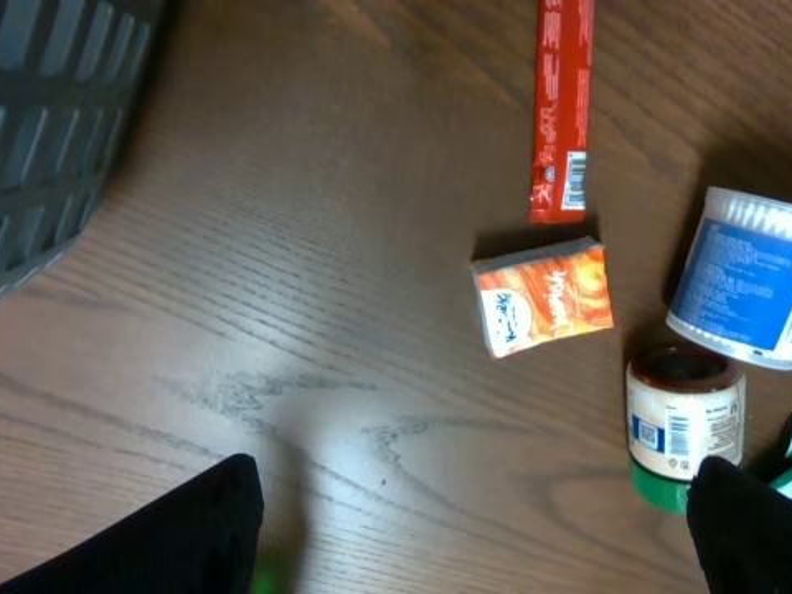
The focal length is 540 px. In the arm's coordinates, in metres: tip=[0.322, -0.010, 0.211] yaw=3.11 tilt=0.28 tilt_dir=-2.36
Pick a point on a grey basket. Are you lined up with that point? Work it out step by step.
Grey basket: at (40, 56)
Spot straight below the gripper: (394, 259)
Gap right in the picture ~ -0.105 m
Gap up in the picture ~ 0.084 m
Picture right, in the arm's axes = (cos(yaw), sin(yaw)) = (cos(3.11), sin(3.11)) = (-1.000, 0.032)
Picture up, in the arm's axes = (-sin(yaw), cos(yaw)) = (-0.032, -1.000)
Move = gap right * picture right + gap up * picture up = -0.105 * (-1.000, 0.032) + 0.084 * (-0.032, -1.000) = (0.102, -0.087) m
New position = tip + move = (0.322, -0.010) + (0.102, -0.087) = (0.424, -0.097) m
Distance to move = sqrt(0.102**2 + (-0.087)**2) = 0.134 m
Lined up (within 0.02 m)? 0.134 >= 0.02, so no
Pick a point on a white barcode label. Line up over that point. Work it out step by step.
White barcode label: at (575, 157)
Spot straight below the gripper: (394, 259)
Gap right in the picture ~ 0.100 m
Gap up in the picture ~ 0.057 m
Picture right, in the arm's axes = (cos(yaw), sin(yaw)) = (cos(3.11), sin(3.11)) = (-1.000, 0.032)
Picture up, in the arm's axes = (-sin(yaw), cos(yaw)) = (-0.032, -1.000)
Move = gap right * picture right + gap up * picture up = 0.100 * (-1.000, 0.032) + 0.057 * (-0.032, -1.000) = (-0.102, -0.054) m
New position = tip + move = (0.322, -0.010) + (-0.102, -0.054) = (0.220, -0.064) m
Distance to move = sqrt((-0.102)**2 + (-0.054)**2) = 0.115 m
Lined up before moving (within 0.02 m)? 0.115 >= 0.02, so no
